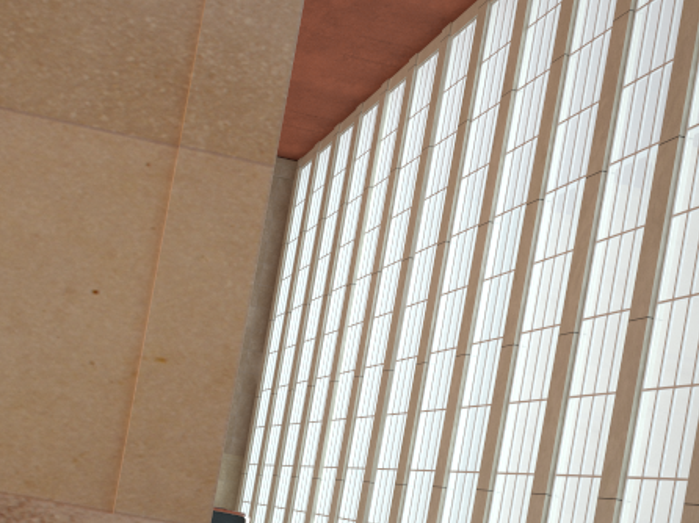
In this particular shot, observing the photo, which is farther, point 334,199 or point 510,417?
point 334,199

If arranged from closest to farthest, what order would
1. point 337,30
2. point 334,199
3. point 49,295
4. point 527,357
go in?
point 49,295 → point 527,357 → point 337,30 → point 334,199

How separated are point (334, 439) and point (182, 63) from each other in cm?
4065

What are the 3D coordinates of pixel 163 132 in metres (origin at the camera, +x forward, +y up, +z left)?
(7.83, 0.71, 1.04)

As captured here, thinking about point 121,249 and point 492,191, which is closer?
point 121,249

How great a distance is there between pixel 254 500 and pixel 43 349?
168ft

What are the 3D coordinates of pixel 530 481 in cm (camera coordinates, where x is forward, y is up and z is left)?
(3089, -486, -401)

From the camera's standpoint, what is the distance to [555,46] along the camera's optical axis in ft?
116

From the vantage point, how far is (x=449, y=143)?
1680 inches

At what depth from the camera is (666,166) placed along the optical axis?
27.9 m

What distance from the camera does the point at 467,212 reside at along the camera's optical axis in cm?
3947

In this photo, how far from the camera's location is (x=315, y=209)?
59.0 meters

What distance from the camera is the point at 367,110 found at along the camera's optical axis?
53.4 m

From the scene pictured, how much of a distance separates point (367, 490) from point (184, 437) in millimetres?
35154

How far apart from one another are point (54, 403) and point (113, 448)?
1.35ft

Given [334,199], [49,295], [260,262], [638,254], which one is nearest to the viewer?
[49,295]

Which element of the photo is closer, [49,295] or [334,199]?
[49,295]

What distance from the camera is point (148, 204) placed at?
25.5 ft

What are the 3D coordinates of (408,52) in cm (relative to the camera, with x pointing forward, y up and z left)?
(4804, 683, -187)

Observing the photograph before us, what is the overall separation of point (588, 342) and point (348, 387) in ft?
61.4

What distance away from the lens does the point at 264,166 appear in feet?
26.0

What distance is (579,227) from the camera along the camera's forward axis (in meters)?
31.3

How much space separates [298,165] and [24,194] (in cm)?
5644
